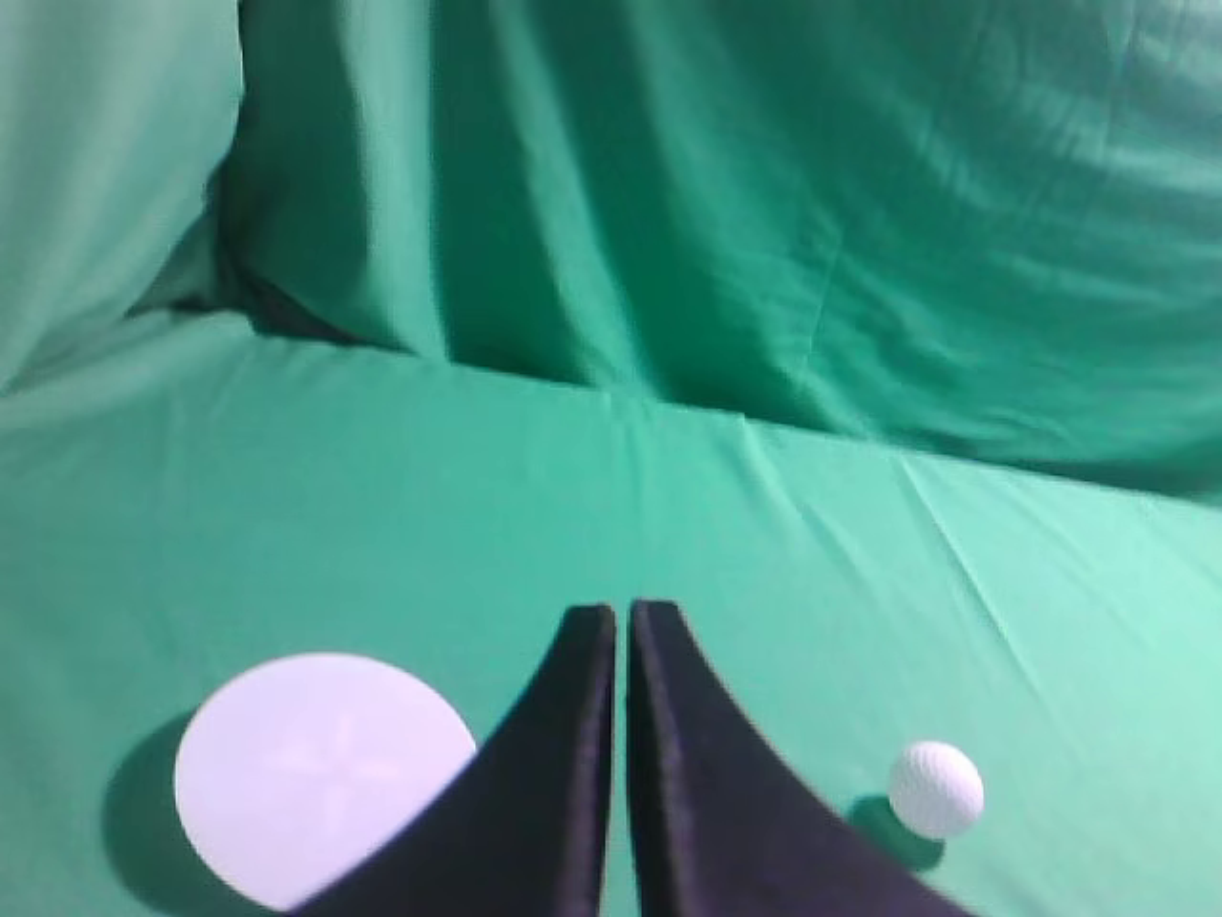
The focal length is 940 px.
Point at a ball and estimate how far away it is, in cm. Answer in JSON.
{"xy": [936, 791], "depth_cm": 40.1}
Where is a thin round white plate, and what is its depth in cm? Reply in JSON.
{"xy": [316, 753], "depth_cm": 37.4}
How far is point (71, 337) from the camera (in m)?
0.589
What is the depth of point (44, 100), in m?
0.471
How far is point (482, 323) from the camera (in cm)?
74.5
